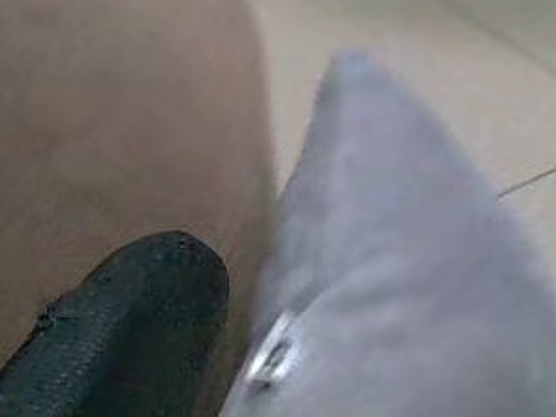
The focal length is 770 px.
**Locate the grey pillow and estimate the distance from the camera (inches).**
column 269, row 357, 9.0 in

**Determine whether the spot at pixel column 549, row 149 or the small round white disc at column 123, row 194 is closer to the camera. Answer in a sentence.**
I'd need a view that shows the small round white disc, and this one doesn't.

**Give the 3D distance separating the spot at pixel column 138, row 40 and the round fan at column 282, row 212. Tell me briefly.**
I don't see a round fan.

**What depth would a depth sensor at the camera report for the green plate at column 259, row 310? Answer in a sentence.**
I can't answer that: there isn't a green plate in the photo.

